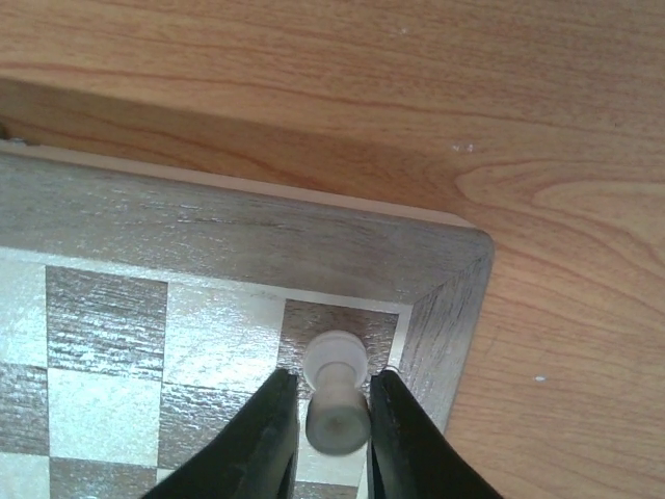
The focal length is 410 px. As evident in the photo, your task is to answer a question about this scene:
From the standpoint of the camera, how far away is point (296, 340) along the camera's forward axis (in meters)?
0.111

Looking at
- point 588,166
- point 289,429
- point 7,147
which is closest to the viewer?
point 289,429

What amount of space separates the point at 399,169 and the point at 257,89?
0.048 m

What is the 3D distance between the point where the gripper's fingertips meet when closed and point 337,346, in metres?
0.012

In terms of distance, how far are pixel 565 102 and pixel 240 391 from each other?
0.417 feet

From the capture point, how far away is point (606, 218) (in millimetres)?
131

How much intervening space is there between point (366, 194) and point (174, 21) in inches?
2.82

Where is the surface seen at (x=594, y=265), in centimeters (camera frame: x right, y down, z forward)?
(8.8, 0.6, 13.6)

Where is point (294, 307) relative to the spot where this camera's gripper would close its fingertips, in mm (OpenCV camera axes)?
(-11, -18, 13)

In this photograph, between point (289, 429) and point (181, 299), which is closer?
point (289, 429)

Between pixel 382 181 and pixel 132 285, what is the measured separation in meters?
0.076

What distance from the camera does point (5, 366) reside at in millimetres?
109

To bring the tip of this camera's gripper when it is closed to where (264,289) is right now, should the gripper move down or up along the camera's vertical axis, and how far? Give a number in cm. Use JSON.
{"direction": "up", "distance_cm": 2.3}

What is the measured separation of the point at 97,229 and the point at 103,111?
0.038 m

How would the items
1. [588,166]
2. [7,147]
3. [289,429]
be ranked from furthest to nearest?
[588,166], [7,147], [289,429]

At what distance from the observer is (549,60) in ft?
0.383

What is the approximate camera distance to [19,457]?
117 mm

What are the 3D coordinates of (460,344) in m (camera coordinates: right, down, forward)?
(0.036, 0.027, 0.114)

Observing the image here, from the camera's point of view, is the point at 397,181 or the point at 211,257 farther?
the point at 397,181

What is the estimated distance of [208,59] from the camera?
11.2 cm

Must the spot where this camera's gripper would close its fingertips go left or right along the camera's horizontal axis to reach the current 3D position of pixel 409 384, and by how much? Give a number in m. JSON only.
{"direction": "right", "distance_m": 0.021}

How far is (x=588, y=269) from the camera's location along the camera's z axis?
13.6 cm

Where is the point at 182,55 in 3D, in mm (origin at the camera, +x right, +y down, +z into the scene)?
(-42, -53, 112)

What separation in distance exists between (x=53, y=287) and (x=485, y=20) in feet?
0.448

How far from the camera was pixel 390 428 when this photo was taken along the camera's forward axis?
0.067 meters

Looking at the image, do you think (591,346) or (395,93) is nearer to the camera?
(395,93)

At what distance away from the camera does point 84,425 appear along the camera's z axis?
0.115 m
